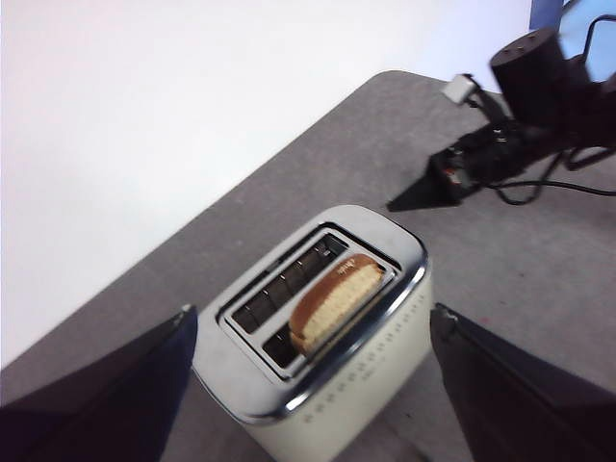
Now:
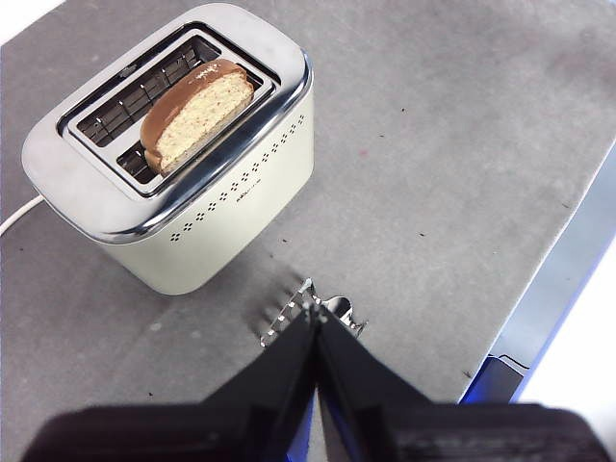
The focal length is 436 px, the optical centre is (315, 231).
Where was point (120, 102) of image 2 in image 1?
[266, 292]
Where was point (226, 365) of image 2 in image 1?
out of view
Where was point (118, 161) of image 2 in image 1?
[263, 346]
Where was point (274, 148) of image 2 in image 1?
[398, 328]
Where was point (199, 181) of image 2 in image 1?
[332, 365]
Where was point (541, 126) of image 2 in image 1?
out of view
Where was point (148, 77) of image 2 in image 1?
[288, 269]
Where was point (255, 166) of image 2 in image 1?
[380, 347]
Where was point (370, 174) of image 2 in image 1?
hidden
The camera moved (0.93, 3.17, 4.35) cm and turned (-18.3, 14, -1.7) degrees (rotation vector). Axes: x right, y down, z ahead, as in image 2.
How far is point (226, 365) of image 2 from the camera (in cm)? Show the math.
Same point in image 1: out of view, so can't triangulate
Depth by eye ≈ 46.7 cm
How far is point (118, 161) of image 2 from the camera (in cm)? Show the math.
Same point in image 1: (263, 346)
Lens distortion: small
With the camera's turn undone = (263, 346) rotated by (18.3, -14, 1.7) degrees = (151, 203)
Shift in y = 203 - 161 = 42 px
Pixels from centre = 203 - 231 = -28 px
Depth = (focal length · move down - pixels from centre · move ahead) / shift = (436 · 3.17 - (-28) · 4.35) / 42 = (1382.12 - (-121.8)) / 42 = 1503.92 / 42 = 35.8 cm
